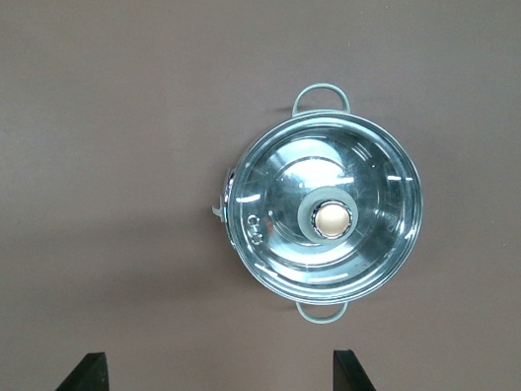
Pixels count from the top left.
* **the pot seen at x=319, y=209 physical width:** 24.3 cm
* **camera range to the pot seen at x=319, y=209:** 42.6 cm
